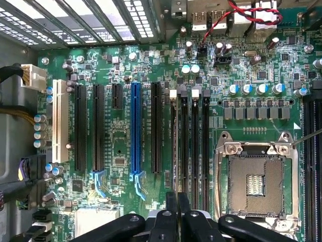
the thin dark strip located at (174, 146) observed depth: 19.7cm.
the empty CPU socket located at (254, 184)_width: 4.8cm.
